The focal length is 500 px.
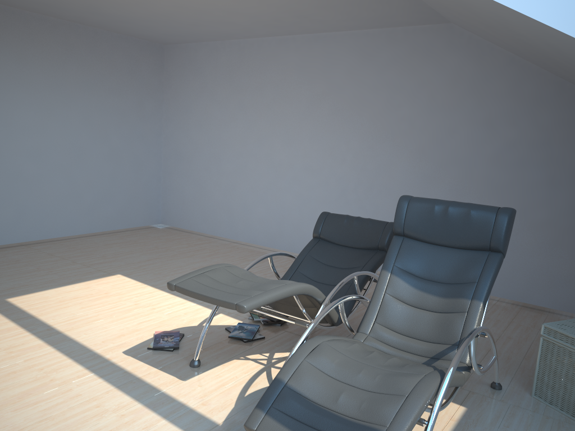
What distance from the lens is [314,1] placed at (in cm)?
492

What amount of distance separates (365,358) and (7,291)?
3.73 metres

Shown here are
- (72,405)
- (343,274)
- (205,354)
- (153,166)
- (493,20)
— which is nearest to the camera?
(72,405)

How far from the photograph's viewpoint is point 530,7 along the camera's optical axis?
2.41 metres

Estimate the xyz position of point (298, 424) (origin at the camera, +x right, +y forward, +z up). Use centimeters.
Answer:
(5, 214, -90)

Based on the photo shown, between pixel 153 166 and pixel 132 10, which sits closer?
pixel 132 10

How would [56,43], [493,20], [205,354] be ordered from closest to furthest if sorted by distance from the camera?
[493,20] < [205,354] < [56,43]

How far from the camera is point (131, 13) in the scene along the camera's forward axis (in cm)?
591

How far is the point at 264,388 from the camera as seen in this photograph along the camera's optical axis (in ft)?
10.5

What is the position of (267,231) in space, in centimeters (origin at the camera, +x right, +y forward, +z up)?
(-29, 710, -23)

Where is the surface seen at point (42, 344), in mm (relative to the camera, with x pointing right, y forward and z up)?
(-1778, 3621, -937)

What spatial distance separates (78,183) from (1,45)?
6.44 ft

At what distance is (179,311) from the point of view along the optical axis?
4464 mm

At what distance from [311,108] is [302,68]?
1.77 feet

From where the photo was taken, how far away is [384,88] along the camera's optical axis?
19.4 ft

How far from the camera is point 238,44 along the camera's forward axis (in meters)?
7.09

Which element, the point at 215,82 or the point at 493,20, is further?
the point at 215,82

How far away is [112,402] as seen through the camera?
292 cm

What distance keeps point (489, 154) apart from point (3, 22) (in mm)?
5802

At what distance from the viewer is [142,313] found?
4.34 m

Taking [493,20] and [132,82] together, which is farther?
[132,82]

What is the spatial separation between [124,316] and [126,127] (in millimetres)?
4098

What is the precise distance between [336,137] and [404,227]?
3155 mm
